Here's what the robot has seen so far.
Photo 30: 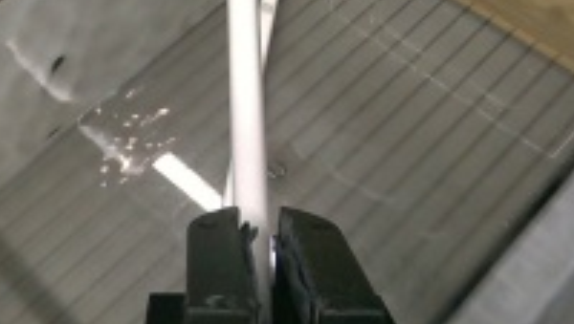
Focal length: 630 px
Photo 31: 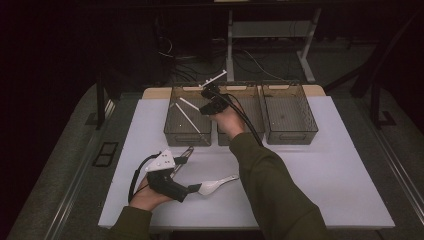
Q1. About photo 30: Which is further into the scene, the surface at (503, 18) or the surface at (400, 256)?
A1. surface at (503, 18)

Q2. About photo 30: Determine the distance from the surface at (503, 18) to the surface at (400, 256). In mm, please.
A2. 117

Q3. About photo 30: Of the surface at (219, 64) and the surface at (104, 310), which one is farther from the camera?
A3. surface at (219, 64)

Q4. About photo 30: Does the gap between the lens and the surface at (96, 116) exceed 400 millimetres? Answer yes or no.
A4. no

